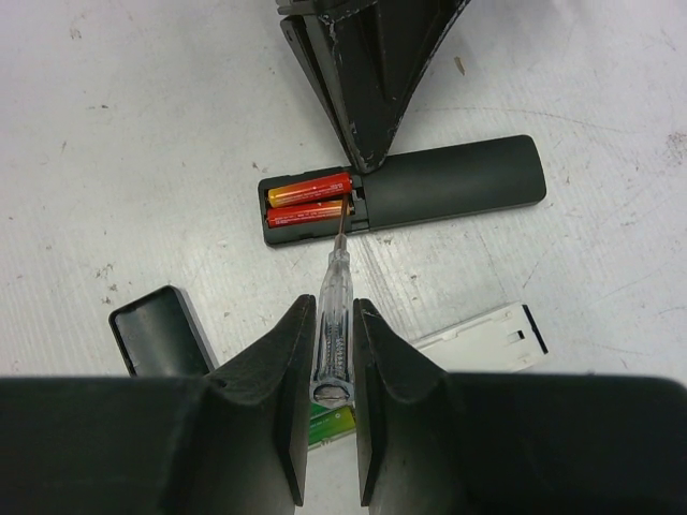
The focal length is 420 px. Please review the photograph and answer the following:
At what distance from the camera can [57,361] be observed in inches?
8.68

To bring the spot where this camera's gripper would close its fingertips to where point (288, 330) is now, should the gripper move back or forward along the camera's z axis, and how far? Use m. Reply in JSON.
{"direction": "back", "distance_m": 0.040}

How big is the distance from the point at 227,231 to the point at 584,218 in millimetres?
194

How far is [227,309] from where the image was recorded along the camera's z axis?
223mm

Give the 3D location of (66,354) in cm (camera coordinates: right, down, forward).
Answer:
(-14.6, 5.2, 22.1)

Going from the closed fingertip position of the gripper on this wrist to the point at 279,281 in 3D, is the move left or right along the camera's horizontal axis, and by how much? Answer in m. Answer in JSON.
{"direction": "left", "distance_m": 0.030}

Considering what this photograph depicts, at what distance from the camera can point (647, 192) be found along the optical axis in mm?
229

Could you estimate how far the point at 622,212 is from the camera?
0.745 feet

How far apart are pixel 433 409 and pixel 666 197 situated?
0.256 meters

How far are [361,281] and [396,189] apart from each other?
0.169ft

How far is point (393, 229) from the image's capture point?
8.98 inches

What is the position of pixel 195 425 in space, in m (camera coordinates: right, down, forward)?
(-0.011, 0.013, 0.033)

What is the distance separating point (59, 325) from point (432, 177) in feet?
0.699

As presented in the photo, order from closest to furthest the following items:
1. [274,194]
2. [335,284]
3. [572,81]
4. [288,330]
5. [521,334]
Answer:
1. [288,330]
2. [335,284]
3. [521,334]
4. [274,194]
5. [572,81]

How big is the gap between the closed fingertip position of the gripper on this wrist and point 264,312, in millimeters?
83

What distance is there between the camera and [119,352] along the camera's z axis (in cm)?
22.0

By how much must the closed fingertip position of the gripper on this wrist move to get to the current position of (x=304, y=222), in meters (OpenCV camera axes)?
(-0.016, -0.036, 0.069)

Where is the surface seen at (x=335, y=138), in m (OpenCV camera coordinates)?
(-0.003, -0.066, 0.238)

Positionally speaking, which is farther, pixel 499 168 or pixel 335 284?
pixel 499 168

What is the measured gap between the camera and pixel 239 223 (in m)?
0.231

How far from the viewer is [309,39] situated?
0.588 ft

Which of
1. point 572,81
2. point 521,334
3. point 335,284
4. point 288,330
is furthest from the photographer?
point 572,81

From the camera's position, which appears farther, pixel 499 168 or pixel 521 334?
pixel 499 168

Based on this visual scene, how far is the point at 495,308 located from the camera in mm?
204

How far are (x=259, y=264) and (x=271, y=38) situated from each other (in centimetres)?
13.7

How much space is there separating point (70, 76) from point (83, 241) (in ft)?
0.338

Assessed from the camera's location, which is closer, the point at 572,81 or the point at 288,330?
the point at 288,330
